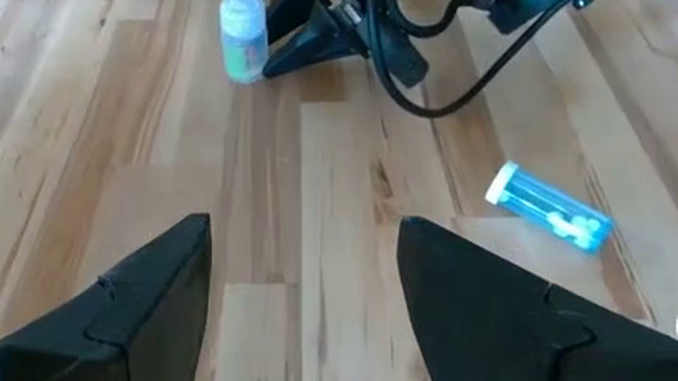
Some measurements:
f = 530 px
What's the minimum gripper opening that fits around the blue bottle at 519,192, in millimeters? Tell me briefly.
Answer: Around 23 mm across.
The blue bottle at 519,192 is how far from the camera, in millimeters? Tell me briefly.
Answer: Estimated at 300 mm.
